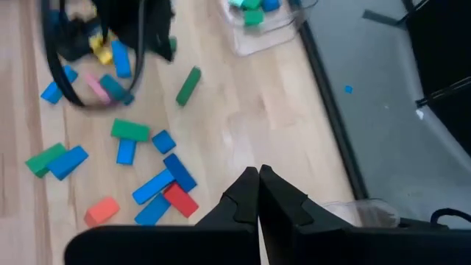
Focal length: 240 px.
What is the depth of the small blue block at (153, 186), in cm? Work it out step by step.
True size: about 7.4 cm
Endpoints: (135, 200), (171, 173)
Size in the image = sqrt((171 - 135)^2 + (200 - 173)^2) = 45 px
Depth = focal length * true size / size in the image = 240 * 7.4 / 45 = 39.5 cm
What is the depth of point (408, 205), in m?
1.262
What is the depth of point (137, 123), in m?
0.451
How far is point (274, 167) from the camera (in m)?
0.442
